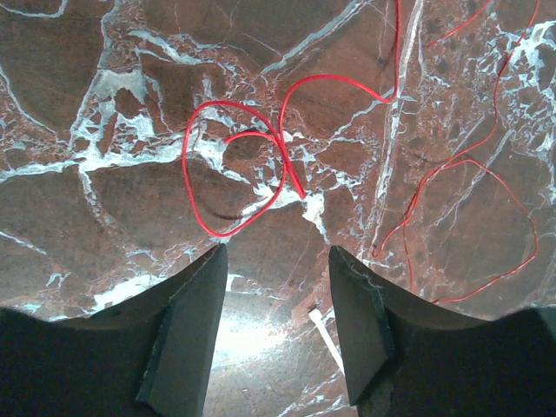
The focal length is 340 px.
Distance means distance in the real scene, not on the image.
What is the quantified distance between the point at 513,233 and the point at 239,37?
0.319 metres

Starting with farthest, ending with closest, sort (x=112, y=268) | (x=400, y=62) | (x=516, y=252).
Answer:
(x=516, y=252)
(x=400, y=62)
(x=112, y=268)

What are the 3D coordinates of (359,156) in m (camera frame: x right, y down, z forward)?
(0.056, -0.037, 0.236)

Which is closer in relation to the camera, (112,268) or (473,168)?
(112,268)

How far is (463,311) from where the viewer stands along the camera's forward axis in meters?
0.344

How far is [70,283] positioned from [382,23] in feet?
0.794

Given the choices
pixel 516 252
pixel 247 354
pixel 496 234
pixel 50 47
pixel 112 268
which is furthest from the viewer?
pixel 516 252

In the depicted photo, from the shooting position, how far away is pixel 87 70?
0.527ft

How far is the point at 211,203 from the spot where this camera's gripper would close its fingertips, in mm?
69

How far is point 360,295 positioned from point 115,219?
14.9 centimetres

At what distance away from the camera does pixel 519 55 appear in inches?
10.35

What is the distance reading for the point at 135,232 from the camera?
0.635 ft

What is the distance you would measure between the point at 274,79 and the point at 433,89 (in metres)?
0.122

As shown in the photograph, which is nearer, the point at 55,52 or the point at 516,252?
the point at 55,52

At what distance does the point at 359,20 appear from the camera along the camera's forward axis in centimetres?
20.4

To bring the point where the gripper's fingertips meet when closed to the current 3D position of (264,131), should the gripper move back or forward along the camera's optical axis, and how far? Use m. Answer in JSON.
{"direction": "forward", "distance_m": 0.054}

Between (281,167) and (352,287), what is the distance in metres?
0.127

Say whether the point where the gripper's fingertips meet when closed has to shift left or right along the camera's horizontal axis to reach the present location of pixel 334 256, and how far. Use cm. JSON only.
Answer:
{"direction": "right", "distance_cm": 2.8}

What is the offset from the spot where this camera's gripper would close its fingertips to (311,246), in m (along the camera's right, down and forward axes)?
(0.029, 0.008, 0.095)

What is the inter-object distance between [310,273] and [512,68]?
22.5 cm

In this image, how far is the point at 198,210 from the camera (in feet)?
0.669

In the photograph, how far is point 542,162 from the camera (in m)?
0.317

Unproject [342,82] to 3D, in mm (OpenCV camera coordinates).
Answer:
(40, -80, 213)

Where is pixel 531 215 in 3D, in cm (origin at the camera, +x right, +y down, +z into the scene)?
(25.2, 0.5, 33.7)

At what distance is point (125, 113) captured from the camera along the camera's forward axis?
0.566ft

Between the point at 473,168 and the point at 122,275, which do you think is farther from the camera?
the point at 473,168

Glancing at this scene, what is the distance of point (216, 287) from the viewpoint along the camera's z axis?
0.122 meters
